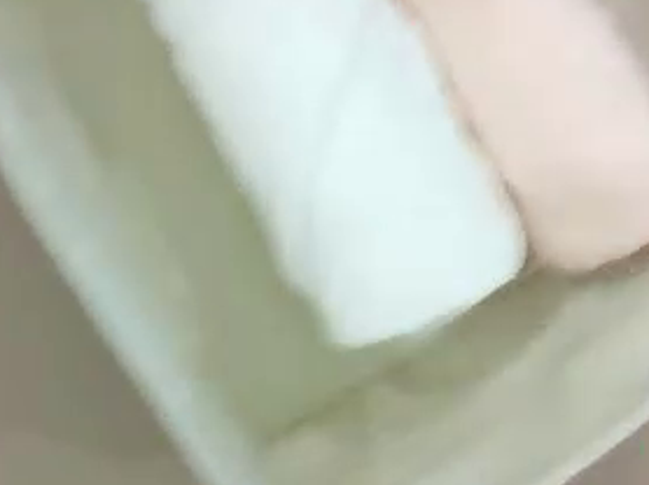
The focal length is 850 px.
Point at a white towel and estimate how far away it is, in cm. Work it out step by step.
Location: (388, 218)
Edges: (198, 105), (391, 0)
Span in the image = sqrt((391 - 198)^2 + (105 - 0)^2) = 220 px
Actual span: about 7.4 cm
Distance from the camera = focal length * actual span / span in the image = 850 * 7.4 / 220 = 28.6 cm
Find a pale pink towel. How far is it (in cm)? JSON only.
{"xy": [589, 148], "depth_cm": 27.2}
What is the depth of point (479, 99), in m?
0.276
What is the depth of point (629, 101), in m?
0.270
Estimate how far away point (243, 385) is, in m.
0.342
